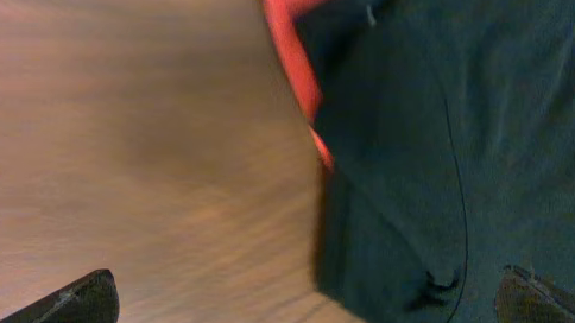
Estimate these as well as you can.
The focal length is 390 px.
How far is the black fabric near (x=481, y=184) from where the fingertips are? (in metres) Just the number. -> 0.157
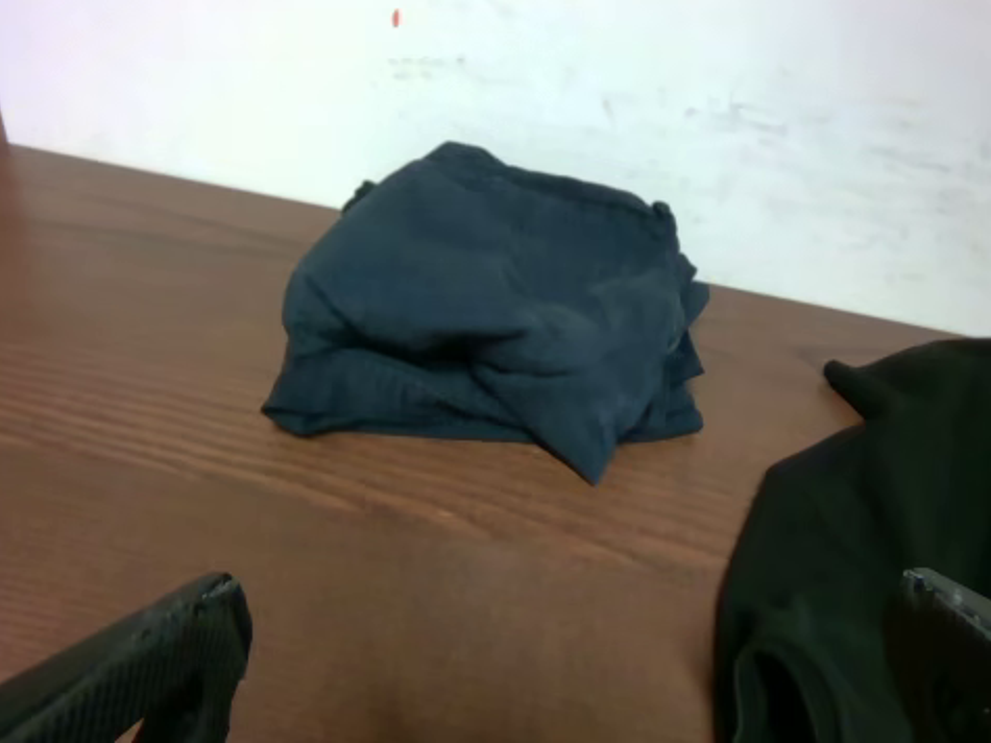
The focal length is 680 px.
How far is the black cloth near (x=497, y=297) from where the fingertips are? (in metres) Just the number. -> 0.263
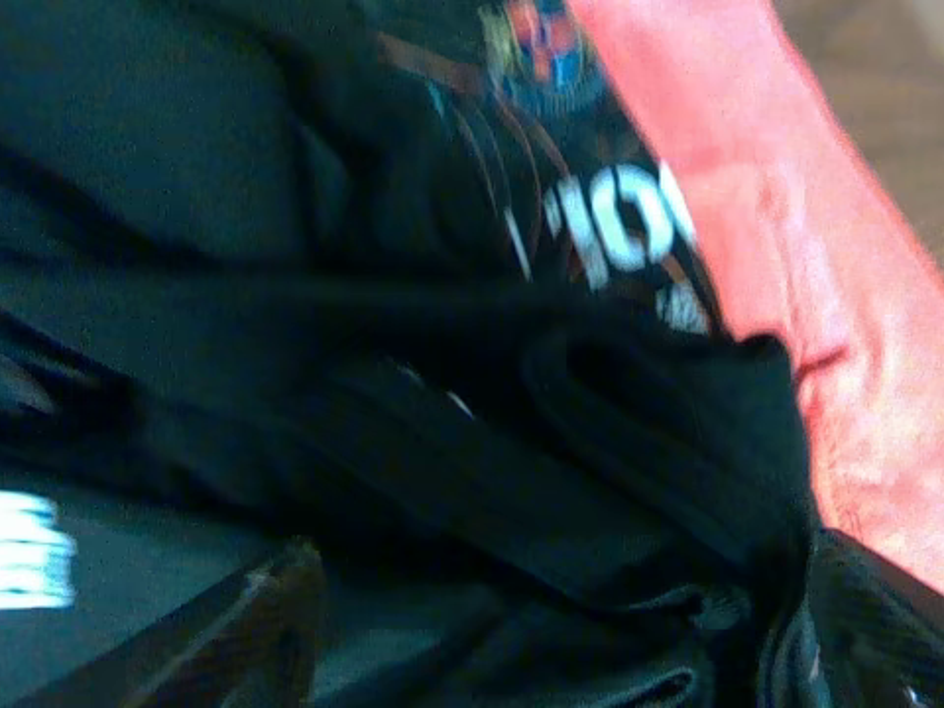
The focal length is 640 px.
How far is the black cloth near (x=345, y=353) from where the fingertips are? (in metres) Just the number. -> 0.090
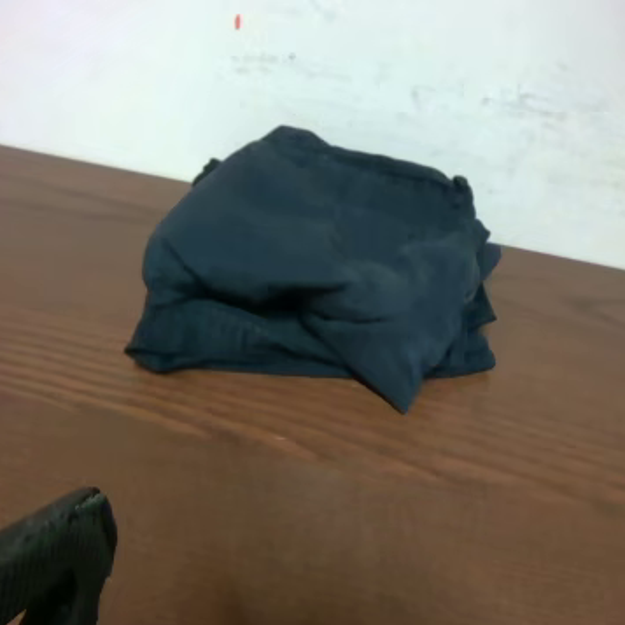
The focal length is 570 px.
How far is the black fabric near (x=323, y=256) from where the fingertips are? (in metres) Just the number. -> 0.263
